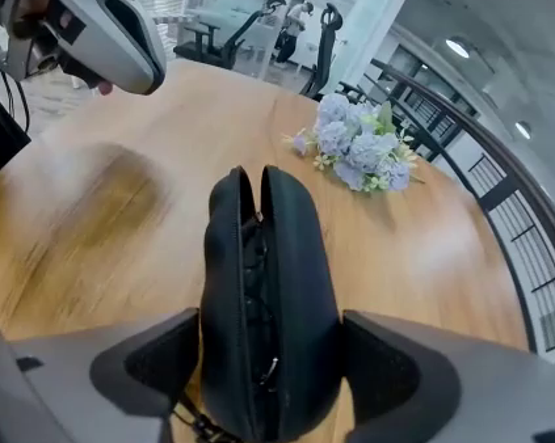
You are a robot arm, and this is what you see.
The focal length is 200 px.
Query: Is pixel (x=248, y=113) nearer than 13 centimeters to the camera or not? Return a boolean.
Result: false
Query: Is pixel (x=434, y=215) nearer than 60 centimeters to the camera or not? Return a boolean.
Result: true
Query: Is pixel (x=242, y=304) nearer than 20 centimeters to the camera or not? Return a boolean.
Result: true
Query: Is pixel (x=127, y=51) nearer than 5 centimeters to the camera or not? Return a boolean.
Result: false
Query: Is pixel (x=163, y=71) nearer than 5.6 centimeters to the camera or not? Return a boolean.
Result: false
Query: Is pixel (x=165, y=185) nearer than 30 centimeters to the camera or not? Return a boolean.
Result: true
